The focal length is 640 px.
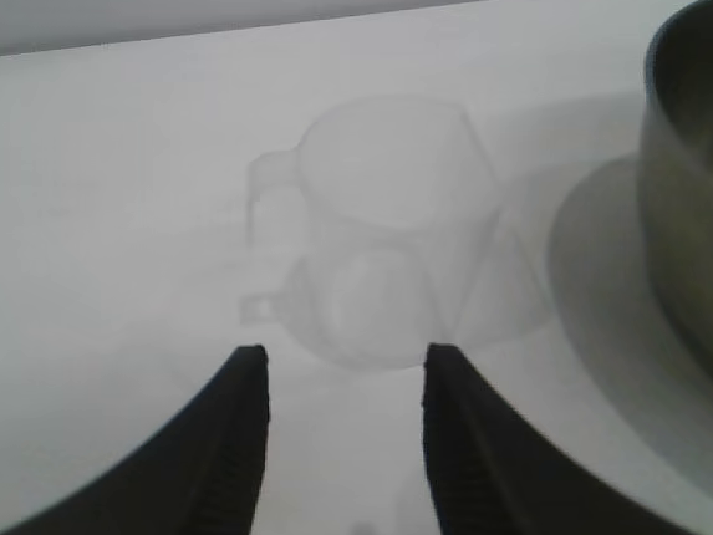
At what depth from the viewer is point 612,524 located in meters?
0.07

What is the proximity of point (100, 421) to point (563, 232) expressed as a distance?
0.20m

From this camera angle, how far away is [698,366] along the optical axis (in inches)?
9.49

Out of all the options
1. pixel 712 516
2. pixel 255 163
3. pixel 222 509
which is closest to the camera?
pixel 222 509

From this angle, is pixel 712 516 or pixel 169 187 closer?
pixel 712 516

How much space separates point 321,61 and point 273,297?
190 millimetres

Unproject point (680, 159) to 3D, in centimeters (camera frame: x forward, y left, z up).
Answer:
(19.2, -9.6, 3.2)

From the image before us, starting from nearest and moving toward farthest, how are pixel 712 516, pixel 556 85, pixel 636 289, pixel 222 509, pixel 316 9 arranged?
pixel 222 509, pixel 712 516, pixel 636 289, pixel 556 85, pixel 316 9

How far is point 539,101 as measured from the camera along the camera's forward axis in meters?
0.36

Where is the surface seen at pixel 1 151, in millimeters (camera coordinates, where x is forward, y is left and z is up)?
(315, 175, 57)

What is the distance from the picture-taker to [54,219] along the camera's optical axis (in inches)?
11.13

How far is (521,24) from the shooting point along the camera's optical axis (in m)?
0.43

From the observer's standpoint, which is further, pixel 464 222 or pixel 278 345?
pixel 464 222

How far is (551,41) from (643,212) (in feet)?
0.71

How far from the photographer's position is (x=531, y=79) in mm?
379

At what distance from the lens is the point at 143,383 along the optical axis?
0.23 m

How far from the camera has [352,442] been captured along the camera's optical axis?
0.21 metres

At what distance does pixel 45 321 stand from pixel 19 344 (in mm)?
12

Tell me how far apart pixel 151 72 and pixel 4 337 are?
7.60 inches

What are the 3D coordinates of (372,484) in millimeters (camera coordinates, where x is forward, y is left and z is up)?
(206, -5, -68)

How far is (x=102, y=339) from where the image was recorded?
240 mm

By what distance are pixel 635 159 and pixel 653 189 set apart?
0.392ft

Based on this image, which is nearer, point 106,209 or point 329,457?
point 329,457
